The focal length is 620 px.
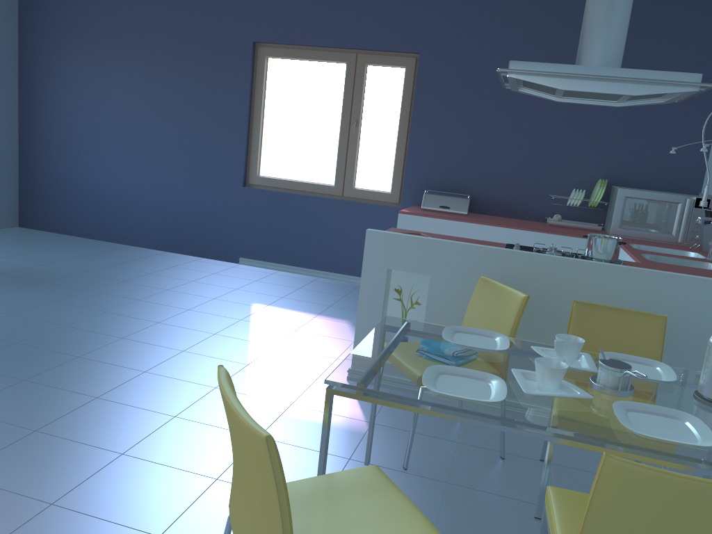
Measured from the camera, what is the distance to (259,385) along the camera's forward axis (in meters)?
3.03

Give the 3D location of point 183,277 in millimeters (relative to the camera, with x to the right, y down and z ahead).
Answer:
(-1401, 82, 5019)

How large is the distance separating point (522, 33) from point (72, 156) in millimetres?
4315

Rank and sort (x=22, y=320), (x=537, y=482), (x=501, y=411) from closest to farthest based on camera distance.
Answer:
(x=501, y=411) < (x=537, y=482) < (x=22, y=320)

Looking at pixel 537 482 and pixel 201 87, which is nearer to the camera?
pixel 537 482

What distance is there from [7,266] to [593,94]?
14.1 feet

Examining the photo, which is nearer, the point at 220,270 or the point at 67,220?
the point at 220,270

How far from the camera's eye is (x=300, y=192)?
5.52 m

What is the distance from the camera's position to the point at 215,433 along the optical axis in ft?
8.24

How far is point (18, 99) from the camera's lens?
6102mm

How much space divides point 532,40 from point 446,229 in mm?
1629

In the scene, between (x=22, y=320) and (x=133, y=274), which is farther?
(x=133, y=274)

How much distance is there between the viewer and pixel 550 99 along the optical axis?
327 cm

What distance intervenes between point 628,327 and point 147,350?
2390 millimetres

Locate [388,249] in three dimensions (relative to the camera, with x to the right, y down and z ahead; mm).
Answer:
(160, -88, 3044)

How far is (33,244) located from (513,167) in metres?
4.30

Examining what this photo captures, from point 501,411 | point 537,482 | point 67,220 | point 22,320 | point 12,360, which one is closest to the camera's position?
point 501,411

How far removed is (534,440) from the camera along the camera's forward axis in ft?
9.05

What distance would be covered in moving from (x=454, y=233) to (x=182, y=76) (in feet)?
9.57

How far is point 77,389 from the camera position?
9.11 ft

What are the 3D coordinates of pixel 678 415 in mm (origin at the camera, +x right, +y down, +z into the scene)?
(849, 390, 1621)

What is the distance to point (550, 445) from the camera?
212 centimetres

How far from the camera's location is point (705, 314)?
8.85ft
